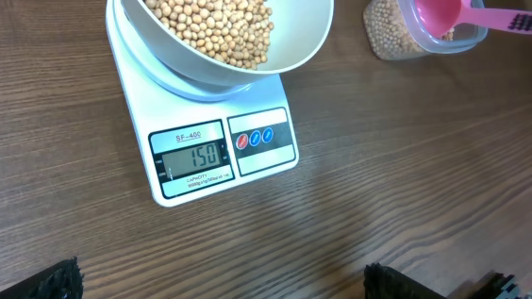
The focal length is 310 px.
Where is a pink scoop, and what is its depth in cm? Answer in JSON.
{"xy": [495, 20], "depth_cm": 33.7}
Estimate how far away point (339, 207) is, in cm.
34.4
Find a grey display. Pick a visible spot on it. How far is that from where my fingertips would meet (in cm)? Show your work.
Where the fingertips would meet: pixel (228, 278), depth ≈ 9.5 cm
Grey display: pixel (197, 158), depth ≈ 26.2 cm
Forward = object depth − fingertip depth = 26.2 − 9.5 = 16.7 cm
Right of the fingertips ≈ -2.8 cm
Down from the fingertips ≈ -4.3 cm
Straight-line distance = √(forward² + right² + down²) = √(16.7² + (-2.8)² + (-4.3)²) = 17.5 cm
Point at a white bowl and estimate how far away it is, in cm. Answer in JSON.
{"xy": [302, 17], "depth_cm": 25.8}
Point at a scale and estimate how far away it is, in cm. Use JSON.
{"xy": [216, 133], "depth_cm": 27.0}
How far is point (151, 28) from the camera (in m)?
0.184
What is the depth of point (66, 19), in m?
0.250
